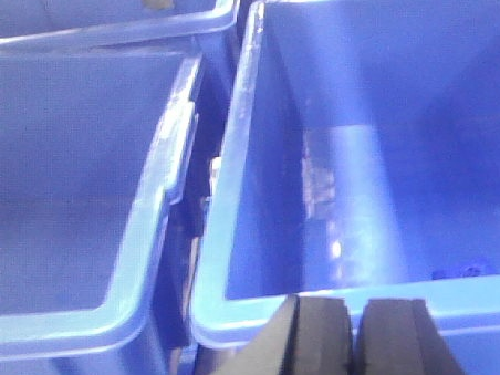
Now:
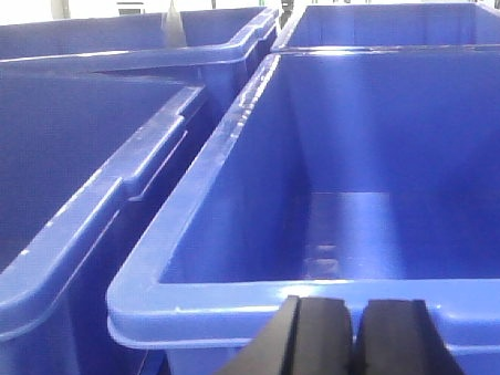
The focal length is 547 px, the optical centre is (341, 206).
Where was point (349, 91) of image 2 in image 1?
[332, 34]
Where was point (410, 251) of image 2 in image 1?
[398, 187]
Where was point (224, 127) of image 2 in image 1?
[234, 120]
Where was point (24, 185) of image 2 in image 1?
[47, 155]
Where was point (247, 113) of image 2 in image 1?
[251, 101]
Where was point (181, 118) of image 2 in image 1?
[192, 105]
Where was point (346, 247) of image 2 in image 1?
[340, 185]
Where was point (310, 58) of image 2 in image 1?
[292, 4]
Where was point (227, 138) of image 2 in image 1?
[241, 136]
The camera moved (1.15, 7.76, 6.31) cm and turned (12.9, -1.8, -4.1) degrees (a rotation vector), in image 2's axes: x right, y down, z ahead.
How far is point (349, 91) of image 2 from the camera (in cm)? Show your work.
In image 1: (332, 34)
Lens distortion: small
Without the rotation = (332, 34) rotated by (-12.9, 1.8, 4.1) degrees = (357, 163)
Disparity in y = 163 - 91 = 72 px
Pixels from centre = 163 - 206 = -43 px
Depth = (focal length × move down - pixels from centre × move ahead) / disparity = (547 × 7.76 - (-43) × 6.31) / 72 = (4244.72 - (-271.33)) / 72 = 4516.05 / 72 = 62.7 cm
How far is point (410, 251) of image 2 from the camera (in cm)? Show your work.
In image 1: (398, 187)
Lens distortion: small
Without the rotation = (398, 187) rotated by (-12.9, 1.8, 4.1) degrees = (413, 316)
Disparity in y = 316 - 251 = 65 px
Pixels from centre = 316 - 206 = 110 px
Depth = (focal length × move down - pixels from centre × move ahead) / disparity = (547 × 7.76 - 110 × 6.31) / 65 = (4244.72 - 694.1) / 65 = 3550.62 / 65 = 54.6 cm
